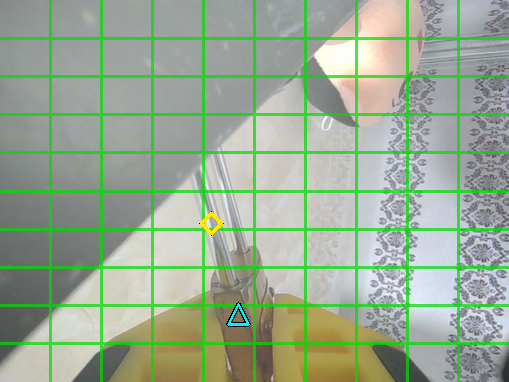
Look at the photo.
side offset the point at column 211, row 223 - Left 1 cm.
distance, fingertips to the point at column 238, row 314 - 2 cm.
